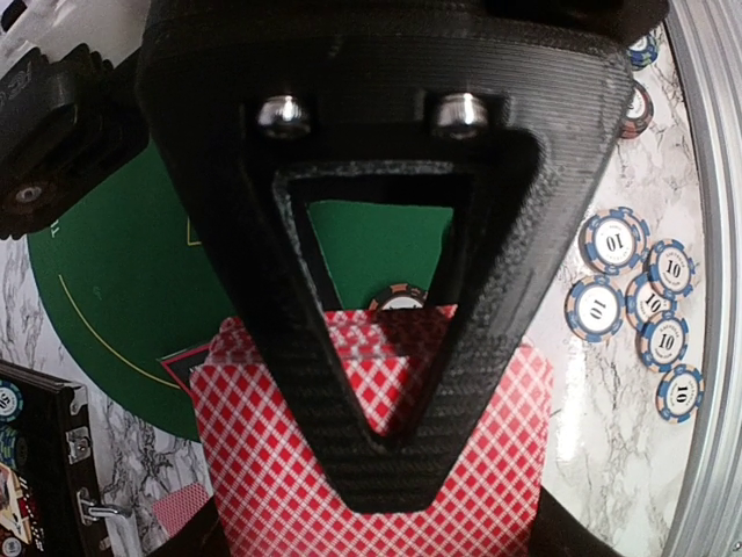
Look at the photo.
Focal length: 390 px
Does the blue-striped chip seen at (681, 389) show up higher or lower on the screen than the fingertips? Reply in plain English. The blue-striped chip seen at (681, 389) is higher in the image.
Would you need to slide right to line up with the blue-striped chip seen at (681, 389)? Yes
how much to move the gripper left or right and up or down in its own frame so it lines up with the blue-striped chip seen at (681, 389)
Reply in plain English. The gripper should go 19.6 cm to the right and 5.5 cm down.
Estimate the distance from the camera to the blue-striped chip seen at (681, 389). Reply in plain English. Looks like 19.6 cm.
